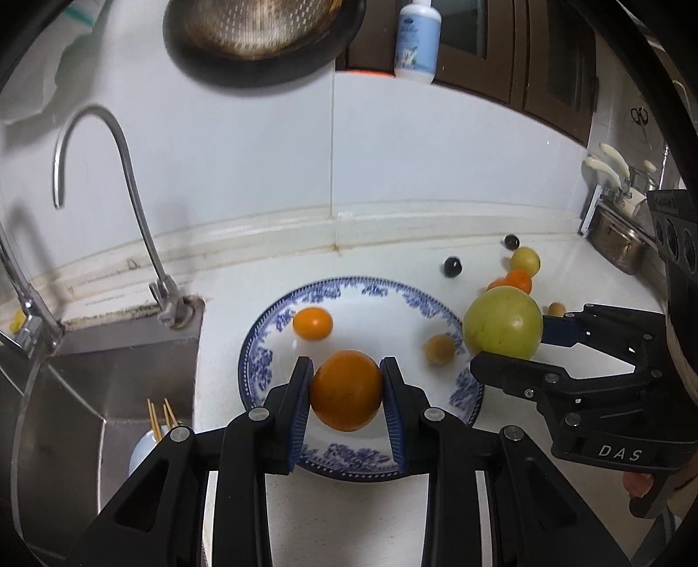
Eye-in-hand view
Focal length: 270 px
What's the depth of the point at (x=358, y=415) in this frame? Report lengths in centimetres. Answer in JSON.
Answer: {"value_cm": 9.8}
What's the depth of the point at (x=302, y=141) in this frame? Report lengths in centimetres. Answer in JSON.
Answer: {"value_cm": 28.7}
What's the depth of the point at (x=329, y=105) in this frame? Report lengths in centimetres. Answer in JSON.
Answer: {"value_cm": 26.3}
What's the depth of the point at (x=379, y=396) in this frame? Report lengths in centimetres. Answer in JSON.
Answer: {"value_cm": 10.4}
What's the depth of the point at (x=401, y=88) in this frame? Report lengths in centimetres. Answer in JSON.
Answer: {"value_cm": 26.4}
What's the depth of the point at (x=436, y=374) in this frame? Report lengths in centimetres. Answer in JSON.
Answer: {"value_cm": 22.2}
